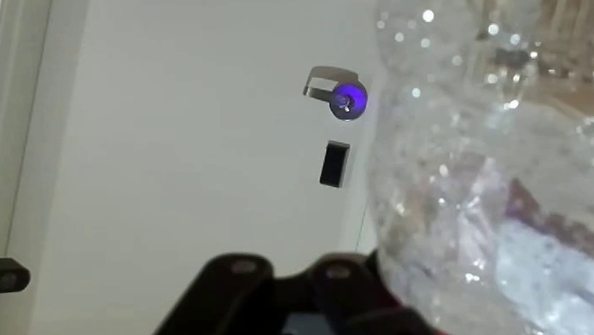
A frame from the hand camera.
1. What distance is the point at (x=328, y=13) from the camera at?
Somewhere near 154 cm.
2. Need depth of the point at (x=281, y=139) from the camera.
Approximately 159 cm.
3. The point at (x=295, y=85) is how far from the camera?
Somewhere near 157 cm.
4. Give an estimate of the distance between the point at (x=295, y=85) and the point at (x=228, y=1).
~28 cm
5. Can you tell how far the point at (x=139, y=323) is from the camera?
170 cm.
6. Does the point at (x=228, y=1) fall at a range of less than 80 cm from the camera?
No
